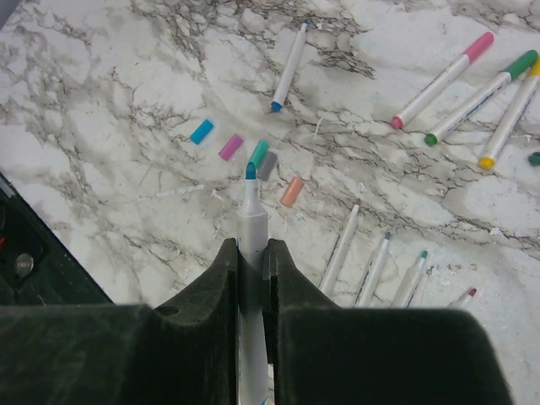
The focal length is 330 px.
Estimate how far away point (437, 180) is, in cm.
31.2
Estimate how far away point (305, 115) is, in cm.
36.0
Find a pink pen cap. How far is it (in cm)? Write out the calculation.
Position in the image: (234, 143)
Edges: (222, 158), (240, 136)
Apparent size = sqrt((240 - 222)^2 + (158 - 136)^2) = 28 px
Physical size ≈ 3.2 cm
Depth = focal length * physical size / apparent size = 330 * 3.2 / 28 = 37.7 cm
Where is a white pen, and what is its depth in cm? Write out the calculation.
Position in the image: (293, 59)
Edges: (274, 112), (306, 23)
Apparent size = sqrt((306 - 274)^2 + (112 - 23)^2) = 95 px
Physical size ≈ 11.0 cm
Depth = focal length * physical size / apparent size = 330 * 11.0 / 95 = 38.2 cm
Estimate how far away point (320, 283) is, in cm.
32.4
